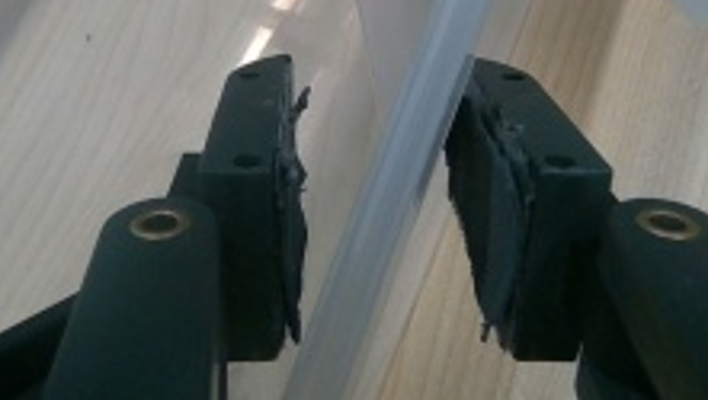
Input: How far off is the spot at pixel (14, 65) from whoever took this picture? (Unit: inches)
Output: ~7.8 in
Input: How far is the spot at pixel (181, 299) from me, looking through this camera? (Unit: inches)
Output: ~2.5 in
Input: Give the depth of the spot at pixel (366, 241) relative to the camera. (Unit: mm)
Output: ~85 mm
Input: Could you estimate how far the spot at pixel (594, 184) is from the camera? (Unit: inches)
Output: ~3.0 in
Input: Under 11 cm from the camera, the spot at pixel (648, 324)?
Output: Yes
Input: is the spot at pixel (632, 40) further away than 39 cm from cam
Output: No
